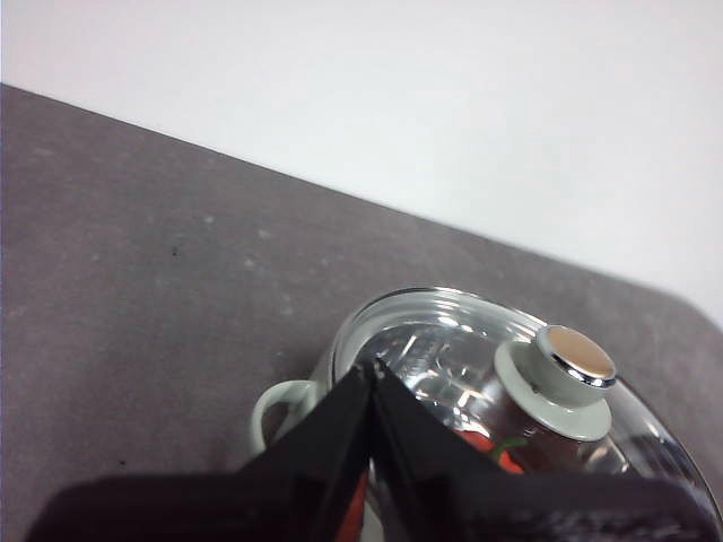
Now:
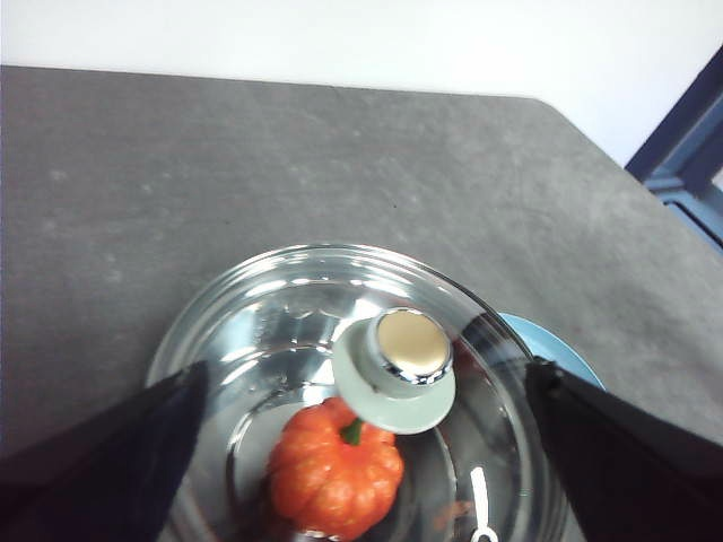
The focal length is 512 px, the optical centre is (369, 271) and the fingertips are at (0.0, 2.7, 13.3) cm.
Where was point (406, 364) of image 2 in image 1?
[573, 364]
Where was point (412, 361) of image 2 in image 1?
[579, 365]
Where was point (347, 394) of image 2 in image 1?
[512, 387]
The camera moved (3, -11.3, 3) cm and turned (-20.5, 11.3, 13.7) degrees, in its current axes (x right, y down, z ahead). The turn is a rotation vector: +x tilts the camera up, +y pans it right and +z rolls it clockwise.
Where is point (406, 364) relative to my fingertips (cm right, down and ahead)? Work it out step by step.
In image 1: (573, 364)
Lens distortion: small
Corrected for the turn = (573, 364) rotated by (20.5, -11.3, -13.7) degrees = (459, 143)
Parallax in y = 143 − 364 = -221 px
Pixels from centre = 143 − 271 = -128 px
Depth = (focal length × move down − pixels from centre × move ahead) / parallax = (512 × (-11.3) − (-128) × 3) / (-221) = (-5785.6 − (-384)) / (-221) = -5401.6 / (-221) = 24.4 cm
Right of the camera = (x − centre x) × depth / focal length = (406 − 369) × 24.4 / 512 = 1.8 cm
Down from the camera = (y − centre y) × depth / focal length = (364 − 271) × 24.4 / 512 = 4.4 cm
From the fingertips = (right, down, depth) − fingertips = (1.8, 4.4, 24.4) − (0.0, 2.7, 13.3) = (1.8, 1.7, 11.1) cm
Between the fingers? no
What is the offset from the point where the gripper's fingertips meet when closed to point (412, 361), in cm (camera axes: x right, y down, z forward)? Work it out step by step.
In image 1: (579, 365)
Lens distortion: small
Corrected for the turn = (579, 365) rotated by (20.5, -11.3, -13.7) degrees = (464, 142)
Parallax in y = 142 − 361 = -219 px
Pixels from centre = 142 − 271 = -129 px
Depth = (focal length × move down − pixels from centre × move ahead) / parallax = (512 × (-11.3) − (-129) × 3) / (-219) = (-5785.6 − (-387)) / (-219) = -5398.6 / (-219) = 24.7 cm
Right of the camera = (x − centre x) × depth / focal length = (412 − 369) × 24.7 / 512 = 2.1 cm
Down from the camera = (y − centre y) × depth / focal length = (361 − 271) × 24.7 / 512 = 4.3 cm
From the fingertips = (right, down, depth) − fingertips = (2.1, 4.3, 24.7) − (0.0, 2.7, 13.3) = (2.1, 1.6, 11.4) cm
Between the fingers? no
